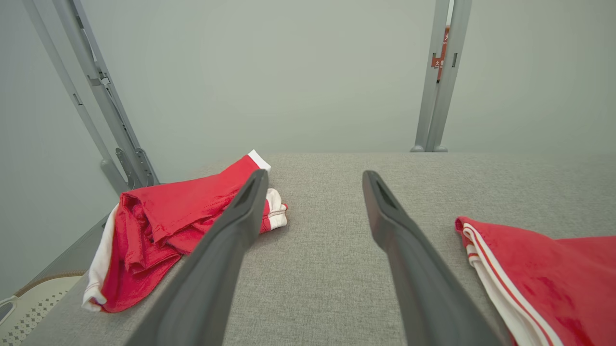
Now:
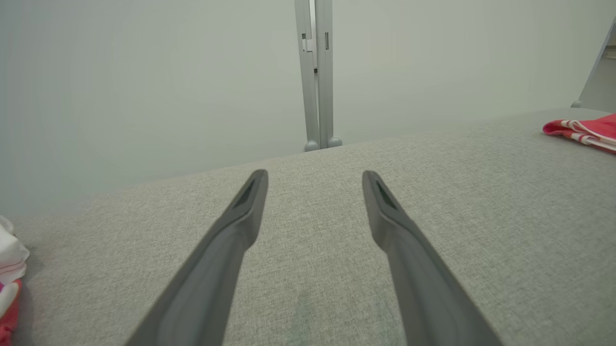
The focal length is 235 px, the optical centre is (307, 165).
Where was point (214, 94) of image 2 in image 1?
[347, 95]
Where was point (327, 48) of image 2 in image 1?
[453, 66]
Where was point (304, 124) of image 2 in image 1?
[415, 129]
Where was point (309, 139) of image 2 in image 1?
[416, 144]
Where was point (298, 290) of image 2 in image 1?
[437, 227]
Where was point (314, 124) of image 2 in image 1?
[425, 131]
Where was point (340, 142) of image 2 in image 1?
[446, 151]
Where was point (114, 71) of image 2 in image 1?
[282, 71]
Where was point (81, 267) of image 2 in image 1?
[296, 189]
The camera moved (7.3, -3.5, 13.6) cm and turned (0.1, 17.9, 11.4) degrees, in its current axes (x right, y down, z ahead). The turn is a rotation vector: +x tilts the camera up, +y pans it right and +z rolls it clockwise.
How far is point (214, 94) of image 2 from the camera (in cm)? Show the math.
In image 1: (347, 95)
Lens distortion: small
Corrected for the turn = (347, 95) rotated by (-0.1, -17.9, -11.4) degrees = (259, 96)
Disparity in x = 259 − 214 = 45 px
Pixels from centre = 259 − 307 = -48 px
Depth = (focal length × move right − pixels from centre × move ahead) ÷ disparity = (235 × 7.3 − (-48) × 13.6) ÷ 45 = (1715.5 − (-652.8)) ÷ 45 = 2368.3 ÷ 45 = 52.6 cm
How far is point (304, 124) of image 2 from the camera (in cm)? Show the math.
In image 1: (415, 129)
Lens distortion: small
Corrected for the turn = (415, 129) rotated by (-0.1, -17.9, -11.4) degrees = (327, 120)
Disparity in x = 327 − 304 = 23 px
Pixels from centre = 327 − 307 = 20 px
Depth = (focal length × move right − pixels from centre × move ahead) ÷ disparity = (235 × 7.3 − 20 × 13.6) ÷ 23 = (1715.5 − 272) ÷ 23 = 1443.5 ÷ 23 = 62.8 cm
